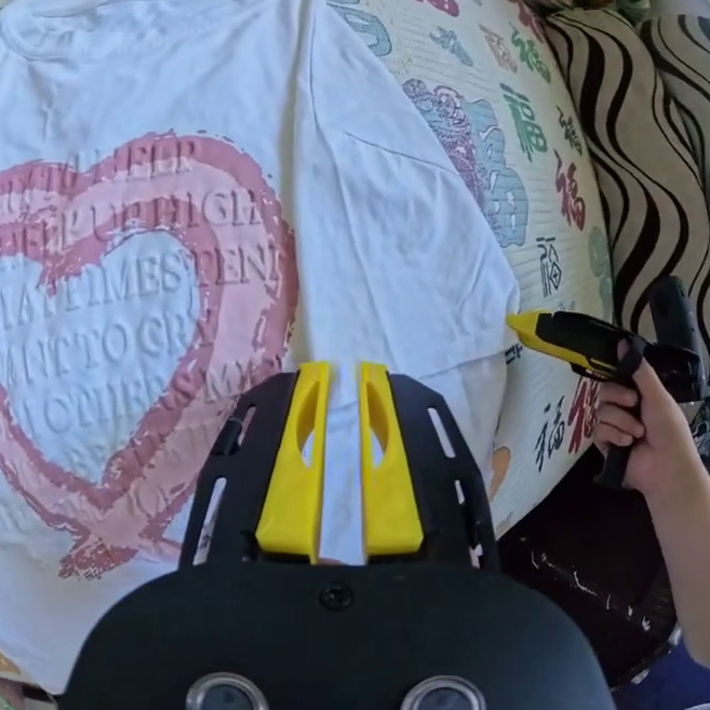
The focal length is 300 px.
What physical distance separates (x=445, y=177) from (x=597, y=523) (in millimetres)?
777

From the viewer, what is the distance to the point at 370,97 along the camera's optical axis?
220 millimetres

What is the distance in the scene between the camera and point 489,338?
32.5cm

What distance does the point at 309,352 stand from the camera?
0.229m

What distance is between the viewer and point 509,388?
0.384 m

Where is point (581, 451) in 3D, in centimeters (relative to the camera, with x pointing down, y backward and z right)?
(24.3, -62.4, 58.0)

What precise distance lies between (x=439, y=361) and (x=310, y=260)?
0.520ft

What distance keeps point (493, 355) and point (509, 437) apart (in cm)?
15.6

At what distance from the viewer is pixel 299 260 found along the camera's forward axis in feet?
0.718

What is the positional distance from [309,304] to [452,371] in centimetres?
16.8

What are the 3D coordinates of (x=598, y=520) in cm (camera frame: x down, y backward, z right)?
(38.5, -51.1, 57.6)

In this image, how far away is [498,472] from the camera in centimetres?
40.8

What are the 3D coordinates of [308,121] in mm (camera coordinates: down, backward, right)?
(-178, -190, -34)

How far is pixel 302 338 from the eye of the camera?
227mm

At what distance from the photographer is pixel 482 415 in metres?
0.345

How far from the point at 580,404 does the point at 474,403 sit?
1.395ft

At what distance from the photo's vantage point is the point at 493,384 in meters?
0.348
